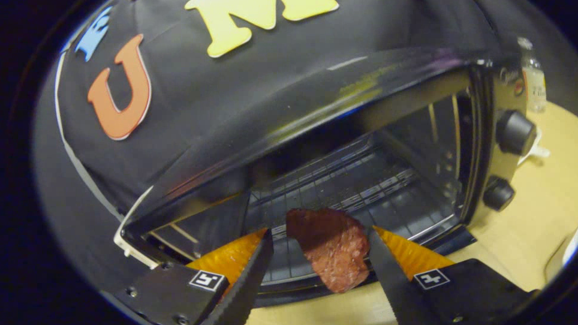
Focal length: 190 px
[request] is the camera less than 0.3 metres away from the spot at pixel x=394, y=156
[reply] yep
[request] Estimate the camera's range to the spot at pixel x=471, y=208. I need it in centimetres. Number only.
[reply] 10.3
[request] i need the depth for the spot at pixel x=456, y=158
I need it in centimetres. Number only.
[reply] 10.3
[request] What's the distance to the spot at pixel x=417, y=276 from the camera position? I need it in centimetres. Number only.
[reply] 6.1
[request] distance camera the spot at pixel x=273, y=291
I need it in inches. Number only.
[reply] 6.2
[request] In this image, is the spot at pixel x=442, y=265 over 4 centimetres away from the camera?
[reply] yep
